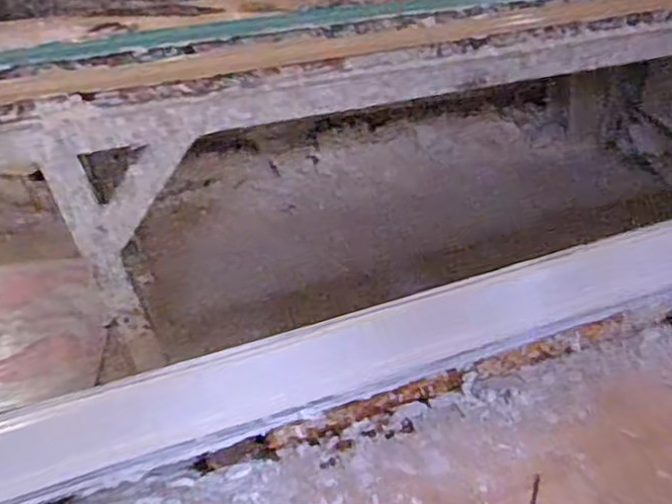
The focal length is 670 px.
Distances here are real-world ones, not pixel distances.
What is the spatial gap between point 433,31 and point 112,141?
2.406 ft

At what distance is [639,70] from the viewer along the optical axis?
2.23m

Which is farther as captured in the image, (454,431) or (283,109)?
(283,109)

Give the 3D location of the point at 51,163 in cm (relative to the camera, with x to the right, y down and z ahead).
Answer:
(-56.4, -17.8, 144.7)

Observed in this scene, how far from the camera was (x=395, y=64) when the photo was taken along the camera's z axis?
1.55m

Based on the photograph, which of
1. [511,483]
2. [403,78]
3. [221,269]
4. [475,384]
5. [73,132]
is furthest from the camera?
[221,269]

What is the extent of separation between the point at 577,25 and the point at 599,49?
0.306ft

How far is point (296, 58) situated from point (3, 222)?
1.38 meters

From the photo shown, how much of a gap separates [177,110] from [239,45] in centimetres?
20.9

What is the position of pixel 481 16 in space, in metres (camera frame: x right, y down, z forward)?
(0.353, -0.563, 1.583)

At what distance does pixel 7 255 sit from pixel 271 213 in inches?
33.71

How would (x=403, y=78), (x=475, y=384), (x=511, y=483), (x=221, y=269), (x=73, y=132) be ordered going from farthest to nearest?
(x=221, y=269) → (x=403, y=78) → (x=73, y=132) → (x=475, y=384) → (x=511, y=483)

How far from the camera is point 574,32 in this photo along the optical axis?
1603 mm

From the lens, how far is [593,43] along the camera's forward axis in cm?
163.7

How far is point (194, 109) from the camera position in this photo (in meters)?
1.47

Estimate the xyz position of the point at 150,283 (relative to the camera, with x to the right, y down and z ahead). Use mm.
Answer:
(-528, 94, 2052)

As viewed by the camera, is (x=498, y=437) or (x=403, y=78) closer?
(x=498, y=437)

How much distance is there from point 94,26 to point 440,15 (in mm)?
849

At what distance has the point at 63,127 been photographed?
1419 mm

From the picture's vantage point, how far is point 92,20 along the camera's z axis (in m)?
1.76

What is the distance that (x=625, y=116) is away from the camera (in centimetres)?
239.2

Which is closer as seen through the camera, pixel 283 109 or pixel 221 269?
pixel 283 109

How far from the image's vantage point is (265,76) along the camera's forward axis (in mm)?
1467
